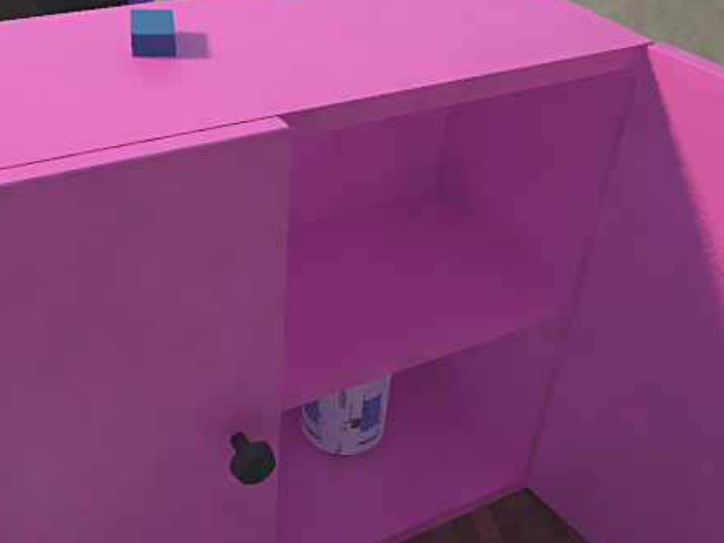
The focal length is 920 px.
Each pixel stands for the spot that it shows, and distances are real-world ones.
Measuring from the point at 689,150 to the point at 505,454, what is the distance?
0.340m

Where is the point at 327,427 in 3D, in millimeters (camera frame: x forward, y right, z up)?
(781, -29, -133)

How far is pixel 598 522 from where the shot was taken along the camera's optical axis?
747 millimetres

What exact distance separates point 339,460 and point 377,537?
0.280 ft

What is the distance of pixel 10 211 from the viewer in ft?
1.291

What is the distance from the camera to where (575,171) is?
64.8 cm

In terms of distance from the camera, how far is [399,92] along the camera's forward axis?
49.4 centimetres

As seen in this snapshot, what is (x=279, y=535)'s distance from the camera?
726 mm

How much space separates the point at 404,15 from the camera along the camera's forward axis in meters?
0.589

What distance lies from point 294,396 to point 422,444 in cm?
26.8

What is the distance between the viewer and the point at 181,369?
49.8cm

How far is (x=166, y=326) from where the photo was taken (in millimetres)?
475

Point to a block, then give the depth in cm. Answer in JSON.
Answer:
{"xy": [153, 34], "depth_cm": 50.0}

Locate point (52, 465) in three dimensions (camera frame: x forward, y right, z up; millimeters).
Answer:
(485, -166, -104)
